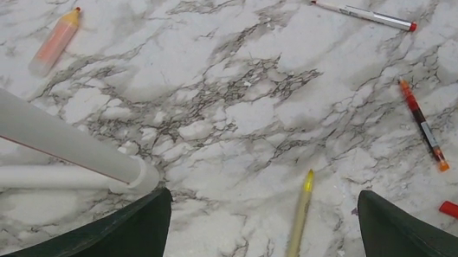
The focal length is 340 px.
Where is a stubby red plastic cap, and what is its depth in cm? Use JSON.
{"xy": [456, 211], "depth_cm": 35.3}
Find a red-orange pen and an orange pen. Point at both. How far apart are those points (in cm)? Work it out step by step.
Red-orange pen: at (434, 145), depth ≈ 37.5 cm
Orange pen: at (43, 61), depth ≈ 41.8 cm
Difference in the image plane ≈ 47.7 cm
Depth difference = 41.8 - 37.5 = 4.3 cm
Straight-line distance = √(difference in the image plane² + depth difference²) = √(47.7² + 4.3²) = 47.9 cm
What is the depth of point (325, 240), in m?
0.359
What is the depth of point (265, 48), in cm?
42.4
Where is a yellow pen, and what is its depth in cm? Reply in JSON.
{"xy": [293, 250], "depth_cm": 34.8}
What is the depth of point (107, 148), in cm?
28.1
